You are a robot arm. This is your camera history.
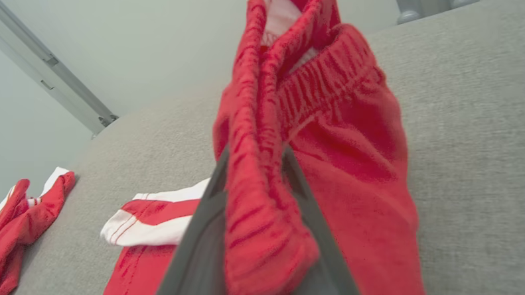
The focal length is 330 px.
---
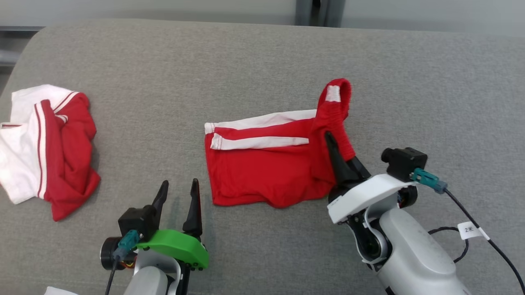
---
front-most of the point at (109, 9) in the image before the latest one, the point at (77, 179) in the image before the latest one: the point at (77, 179) in the image before the latest one
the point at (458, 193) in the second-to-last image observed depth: 16.8 cm
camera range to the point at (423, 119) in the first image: 21.2 cm
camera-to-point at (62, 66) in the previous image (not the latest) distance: 98.2 cm
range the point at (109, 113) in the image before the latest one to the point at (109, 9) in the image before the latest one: 41.7 cm
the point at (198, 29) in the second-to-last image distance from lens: 74.0 cm
